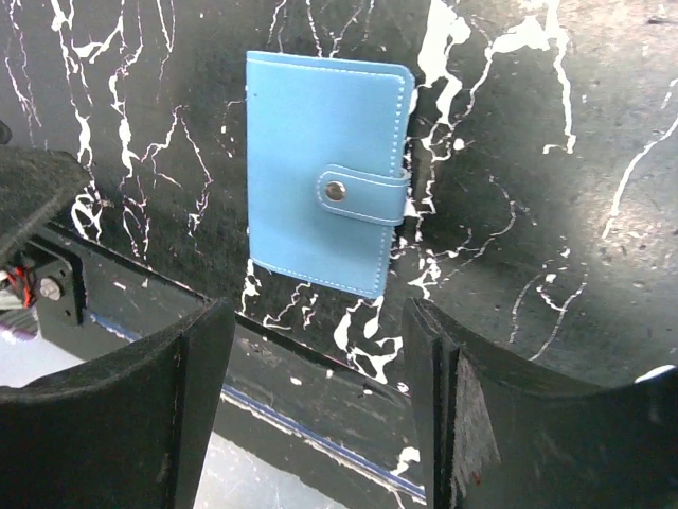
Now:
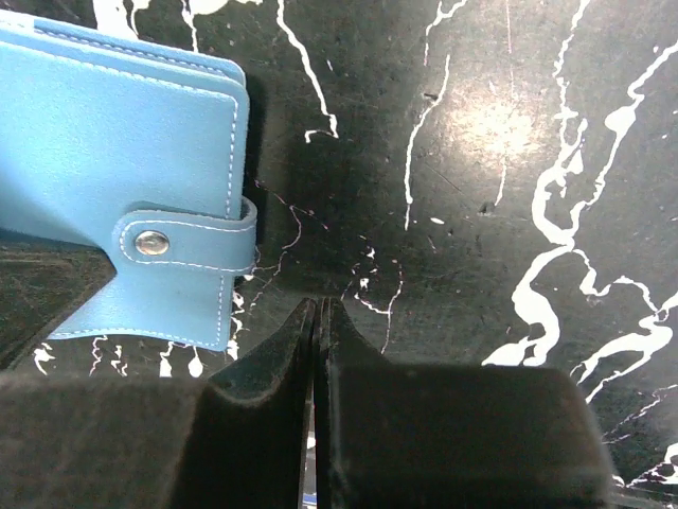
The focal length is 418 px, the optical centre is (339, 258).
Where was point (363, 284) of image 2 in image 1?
[549, 279]
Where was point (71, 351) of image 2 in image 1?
[275, 291]
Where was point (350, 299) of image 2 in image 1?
[532, 290]
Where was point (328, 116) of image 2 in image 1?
[569, 136]
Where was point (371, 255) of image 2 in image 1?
[565, 254]
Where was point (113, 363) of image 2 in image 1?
[304, 309]
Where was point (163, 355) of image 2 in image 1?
[349, 310]
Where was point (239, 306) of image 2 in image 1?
[434, 279]
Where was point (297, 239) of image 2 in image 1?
[506, 229]
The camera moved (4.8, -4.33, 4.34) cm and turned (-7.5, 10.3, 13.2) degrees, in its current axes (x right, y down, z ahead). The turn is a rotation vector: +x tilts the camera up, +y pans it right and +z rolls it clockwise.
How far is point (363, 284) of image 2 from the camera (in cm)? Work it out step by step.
Same point in image 1: (549, 279)
Lens distortion: small
With the camera's turn undone = (549, 279) rotated by (7.5, -10.3, -13.2) degrees = (457, 188)
Disparity in y = 188 - 284 = -96 px
Pixels from centre = 188 - 258 = -70 px
Depth = (focal length * move down - pixels from centre * move ahead) / disparity = (418 * (-4.33) - (-70) * 4.34) / (-96) = (-1809.94 - (-303.8)) / (-96) = -1506.14 / (-96) = 15.7 cm
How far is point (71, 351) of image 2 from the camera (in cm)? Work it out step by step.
Same point in image 1: (275, 291)
Lens distortion: small
With the camera's turn undone = (275, 291) rotated by (7.5, -10.3, -13.2) degrees = (199, 260)
Disparity in x = 199 - 71 = 128 px
Pixels from centre = 199 - 339 = -140 px
Depth = (focal length * move right - pixels from centre * move ahead) / disparity = (418 * 4.8 - (-140) * 4.34) / 128 = (2006.4 - (-607.6)) / 128 = 2614 / 128 = 20.4 cm
